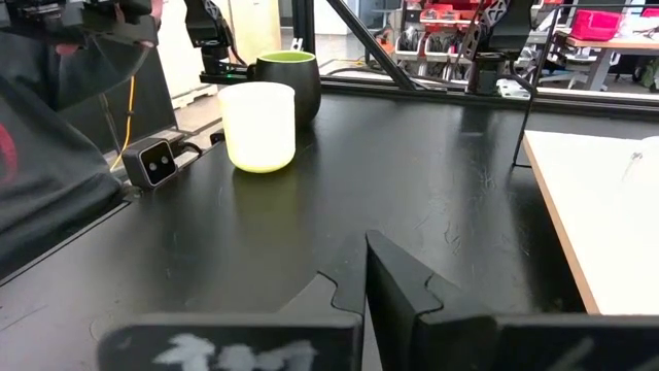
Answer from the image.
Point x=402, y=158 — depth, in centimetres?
43.5 centimetres.
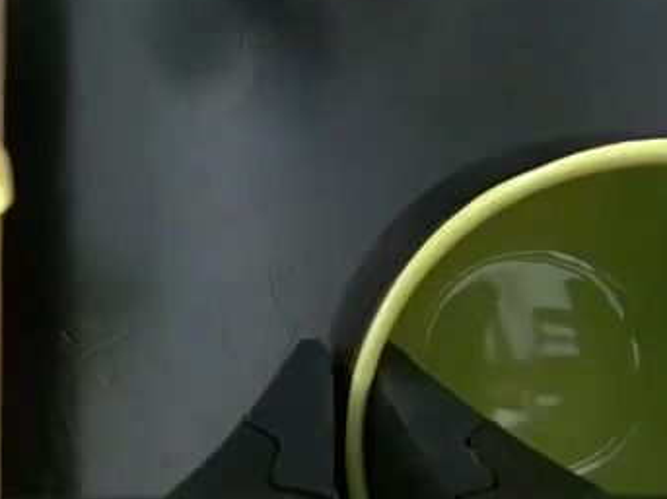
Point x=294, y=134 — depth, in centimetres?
28.1 centimetres.
